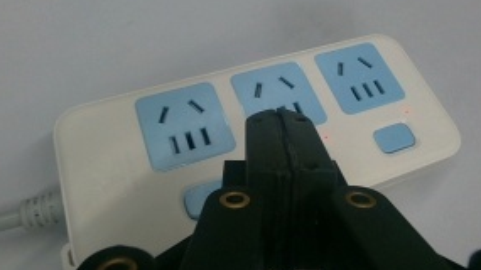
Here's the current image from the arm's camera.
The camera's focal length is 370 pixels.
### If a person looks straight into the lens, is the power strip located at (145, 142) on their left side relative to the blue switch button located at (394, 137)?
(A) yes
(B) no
B

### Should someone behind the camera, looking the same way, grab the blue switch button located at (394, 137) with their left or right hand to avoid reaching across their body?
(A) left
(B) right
B

